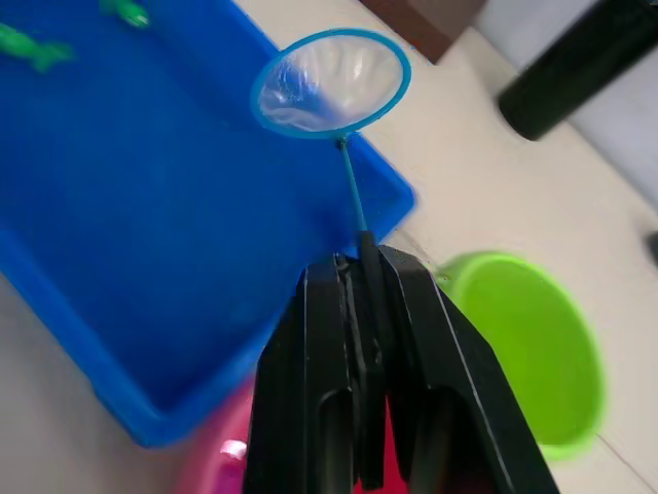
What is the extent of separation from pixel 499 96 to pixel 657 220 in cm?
28.1

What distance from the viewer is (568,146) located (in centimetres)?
53.6

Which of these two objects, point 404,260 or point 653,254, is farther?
point 653,254

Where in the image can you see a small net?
(332, 82)

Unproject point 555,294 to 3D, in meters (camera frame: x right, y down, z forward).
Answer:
(0.130, 0.029, 0.230)

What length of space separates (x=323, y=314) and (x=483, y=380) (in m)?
0.03

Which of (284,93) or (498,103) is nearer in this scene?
(284,93)

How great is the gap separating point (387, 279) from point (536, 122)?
488mm

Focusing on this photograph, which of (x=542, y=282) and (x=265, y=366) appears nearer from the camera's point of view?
(x=265, y=366)

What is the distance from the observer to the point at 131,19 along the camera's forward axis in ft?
0.95

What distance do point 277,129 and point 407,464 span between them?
169 millimetres

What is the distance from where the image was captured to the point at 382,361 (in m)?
0.06

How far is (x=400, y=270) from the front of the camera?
7.5cm

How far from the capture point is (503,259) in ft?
0.74

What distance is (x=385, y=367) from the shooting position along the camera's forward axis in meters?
0.06

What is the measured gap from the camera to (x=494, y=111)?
50.2 cm

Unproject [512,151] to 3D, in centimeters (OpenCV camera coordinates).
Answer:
(21.9, -11.0, 47.8)

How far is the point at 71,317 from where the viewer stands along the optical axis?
150 mm
